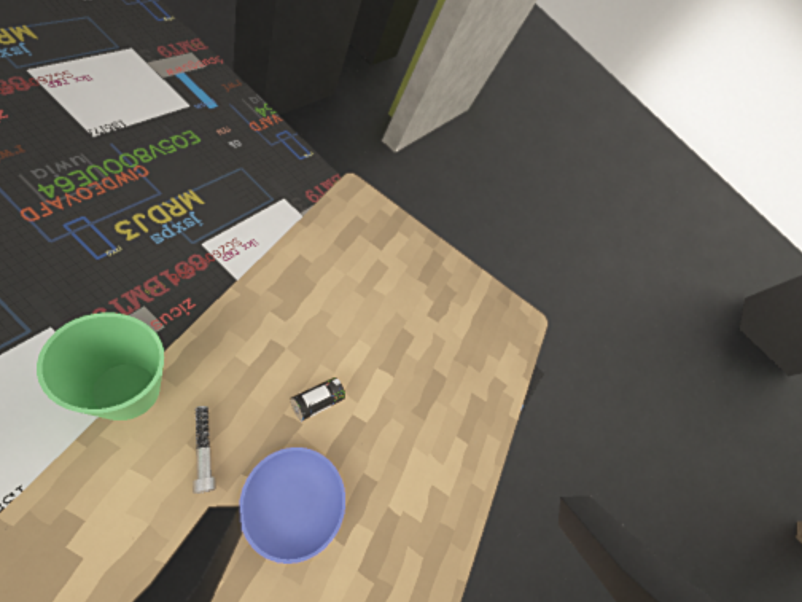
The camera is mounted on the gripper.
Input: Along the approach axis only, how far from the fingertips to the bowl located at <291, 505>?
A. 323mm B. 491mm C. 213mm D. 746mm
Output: C
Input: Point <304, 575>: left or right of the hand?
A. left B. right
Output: A
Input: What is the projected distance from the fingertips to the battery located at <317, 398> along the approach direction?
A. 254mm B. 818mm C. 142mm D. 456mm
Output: A
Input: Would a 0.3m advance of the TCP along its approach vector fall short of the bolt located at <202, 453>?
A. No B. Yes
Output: A
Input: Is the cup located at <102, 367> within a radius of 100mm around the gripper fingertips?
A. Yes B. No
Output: B
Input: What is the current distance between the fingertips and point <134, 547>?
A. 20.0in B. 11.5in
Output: B
